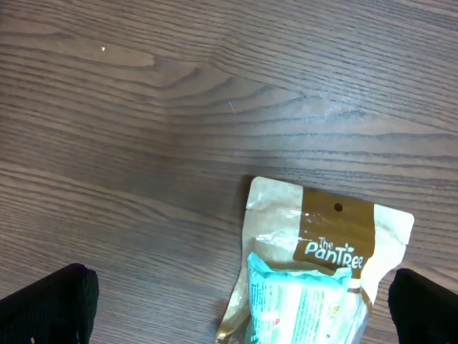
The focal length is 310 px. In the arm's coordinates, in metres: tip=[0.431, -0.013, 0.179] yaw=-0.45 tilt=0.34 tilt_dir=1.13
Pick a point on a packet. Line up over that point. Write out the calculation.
Packet: pixel (313, 229)
Going straight down, the gripper lands at: (239, 185)
Error right in the picture: about 0.060 m
Error up in the picture: about -0.029 m
Picture right, in the arm's axes = (cos(yaw), sin(yaw)) = (cos(-0.45), sin(-0.45)) = (0.900, -0.435)
Picture up, in the arm's axes = (-sin(yaw), cos(yaw)) = (0.435, 0.900)
Move = error right * picture right + error up * picture up = 0.060 * (0.900, -0.435) + (-0.029) * (0.435, 0.900) = (0.041, -0.052) m
New position = tip + move = (0.431, -0.013) + (0.041, -0.052) = (0.472, -0.065) m
Length of the move = sqrt(0.041^2 + (-0.052)^2) = 0.066 m
Lined up before moving (within 0.02 m)? 0.066 >= 0.02, so no
